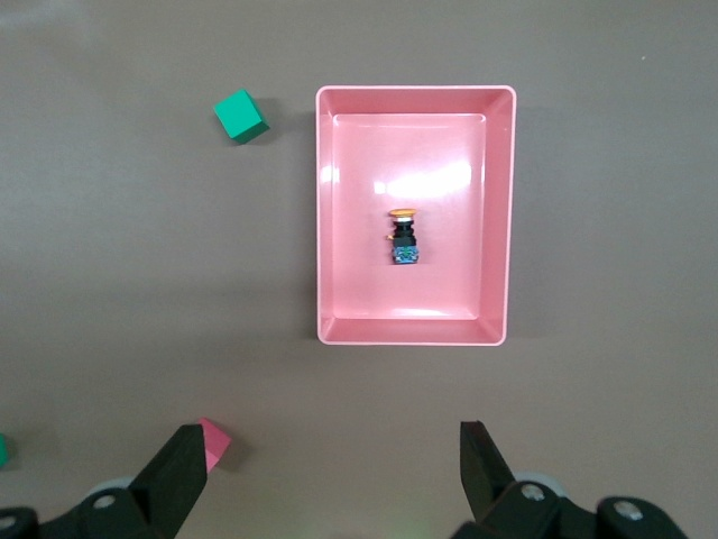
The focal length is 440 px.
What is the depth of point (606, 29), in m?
0.590
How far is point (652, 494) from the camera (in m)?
0.681
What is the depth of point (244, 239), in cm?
64.7
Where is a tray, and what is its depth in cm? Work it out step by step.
Position in the image: (415, 94)
Edges: (416, 87), (416, 345)
Size in the image = 345 - 87 = 258 px
Real size: about 33.1 cm
Depth = focal length * real size / size in the image = 440 * 33.1 / 258 = 56.4 cm
